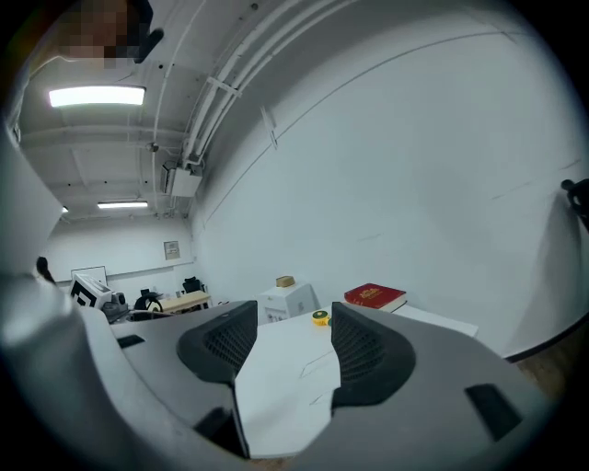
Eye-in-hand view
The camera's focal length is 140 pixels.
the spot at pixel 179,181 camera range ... 224.5 cm
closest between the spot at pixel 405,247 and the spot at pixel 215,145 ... the spot at pixel 405,247
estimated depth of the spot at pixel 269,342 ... 48.9 cm
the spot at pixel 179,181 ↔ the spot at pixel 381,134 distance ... 325.3 cm
